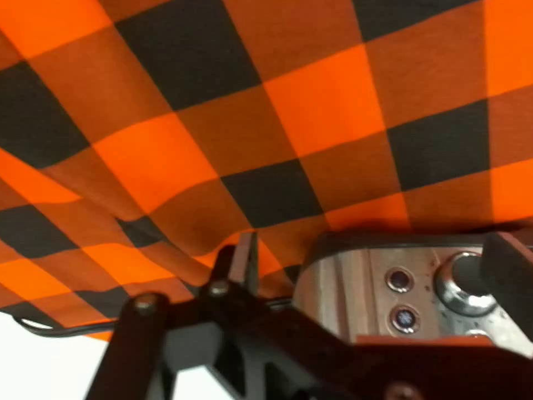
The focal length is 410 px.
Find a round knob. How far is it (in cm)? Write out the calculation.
Position in the image: (462, 292)
Opposite edges: (451, 256), (473, 316)
Size in the image = √((473 − 451)² + (316 − 256)²) = 64 px
Actual size ≈ 2.8 cm
Distance = focal length × actual size ÷ size in the image = 410 × 2.8 ÷ 64 = 17.9 cm
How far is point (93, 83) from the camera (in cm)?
16.1
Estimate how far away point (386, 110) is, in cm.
16.3
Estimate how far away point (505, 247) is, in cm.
14.6
